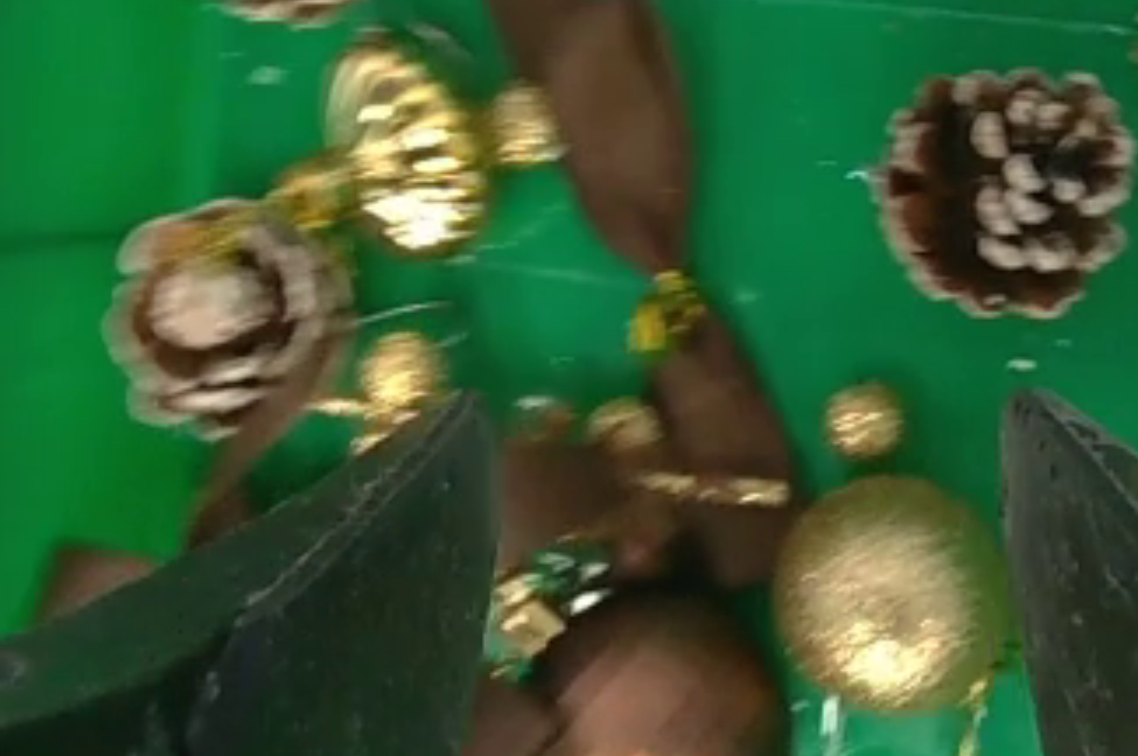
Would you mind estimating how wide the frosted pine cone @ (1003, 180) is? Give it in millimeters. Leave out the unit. 36
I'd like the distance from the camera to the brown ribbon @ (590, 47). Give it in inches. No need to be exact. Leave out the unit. 9
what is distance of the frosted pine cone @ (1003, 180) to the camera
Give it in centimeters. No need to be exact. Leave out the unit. 20
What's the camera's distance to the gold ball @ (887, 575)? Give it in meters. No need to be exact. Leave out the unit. 0.21
